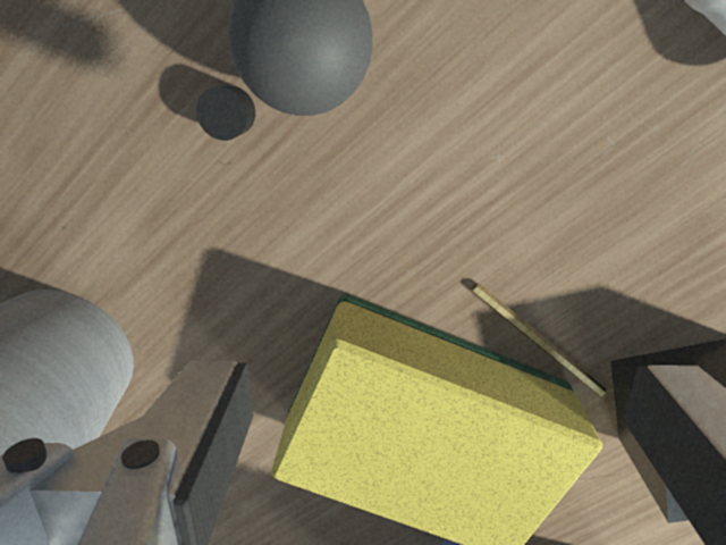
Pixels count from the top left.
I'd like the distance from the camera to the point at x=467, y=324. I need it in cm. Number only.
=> 19
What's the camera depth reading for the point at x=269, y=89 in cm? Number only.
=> 13
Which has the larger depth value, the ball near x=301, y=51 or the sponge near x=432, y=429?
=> sponge
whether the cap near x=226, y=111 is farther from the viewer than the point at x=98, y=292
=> Nope.
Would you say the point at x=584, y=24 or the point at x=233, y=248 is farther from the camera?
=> point at x=233, y=248
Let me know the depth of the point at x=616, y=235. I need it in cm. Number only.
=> 18
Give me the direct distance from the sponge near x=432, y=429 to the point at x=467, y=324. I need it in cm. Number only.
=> 4
